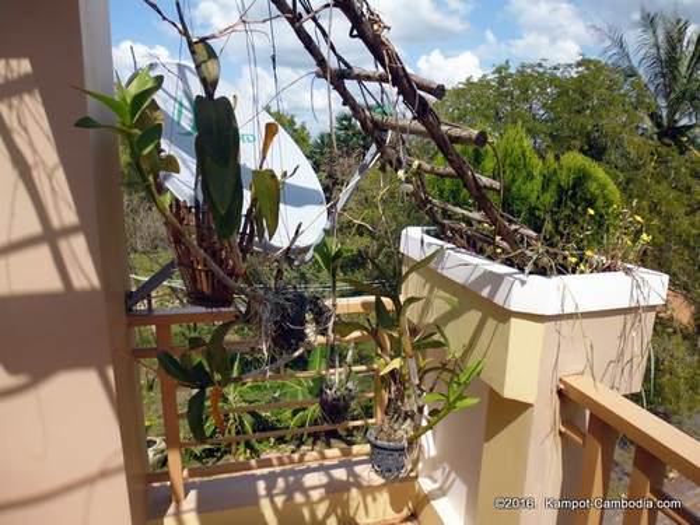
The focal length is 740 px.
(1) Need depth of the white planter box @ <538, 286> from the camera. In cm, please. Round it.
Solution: 201 cm.
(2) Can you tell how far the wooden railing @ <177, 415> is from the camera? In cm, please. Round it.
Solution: 265 cm.
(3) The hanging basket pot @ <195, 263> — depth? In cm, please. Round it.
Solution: 207 cm.
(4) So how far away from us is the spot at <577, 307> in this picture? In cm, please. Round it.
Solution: 204 cm.
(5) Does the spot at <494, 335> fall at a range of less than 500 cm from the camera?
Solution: Yes.
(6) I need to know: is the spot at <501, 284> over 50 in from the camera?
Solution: Yes.
